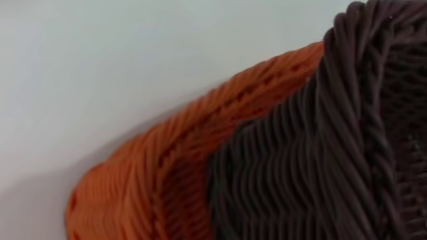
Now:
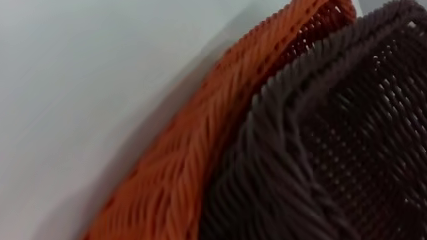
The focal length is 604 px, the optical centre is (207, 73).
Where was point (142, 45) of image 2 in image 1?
[188, 36]
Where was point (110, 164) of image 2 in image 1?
[121, 128]
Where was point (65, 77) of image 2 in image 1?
[99, 34]
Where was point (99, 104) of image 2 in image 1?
[126, 71]
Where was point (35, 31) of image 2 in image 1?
out of view
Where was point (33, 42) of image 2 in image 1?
out of view
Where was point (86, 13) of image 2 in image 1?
out of view
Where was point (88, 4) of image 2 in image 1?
out of view
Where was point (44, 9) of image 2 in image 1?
out of view
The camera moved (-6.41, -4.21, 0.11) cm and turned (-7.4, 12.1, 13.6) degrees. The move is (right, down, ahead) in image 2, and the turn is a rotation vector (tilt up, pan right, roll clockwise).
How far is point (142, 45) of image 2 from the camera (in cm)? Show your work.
Same point in image 1: (188, 36)
Lens distortion: small
With the camera's turn undone = (188, 36) rotated by (7.4, -12.1, -13.6) degrees = (39, -24)
Disparity in x = 39 - 142 = -103 px
Pixels from centre = 39 - 207 = -168 px
Depth = (focal length * move right - pixels from centre * move ahead) / disparity = (604 * (-6.41) - (-168) * 0.11) / (-103) = (-3871.64 - (-18.48)) / (-103) = -3853.16 / (-103) = 37.4 cm
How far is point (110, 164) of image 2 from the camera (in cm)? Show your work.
Same point in image 1: (121, 128)
Lens distortion: small
With the camera's turn undone = (121, 128) rotated by (7.4, -12.1, -13.6) degrees = (-6, 86)
Disparity in x = -6 - 110 = -116 px
Pixels from centre = -6 - 207 = -213 px
Depth = (focal length * move right - pixels from centre * move ahead) / disparity = (604 * (-6.41) - (-213) * 0.11) / (-116) = (-3871.64 - (-23.43)) / (-116) = -3848.21 / (-116) = 33.2 cm
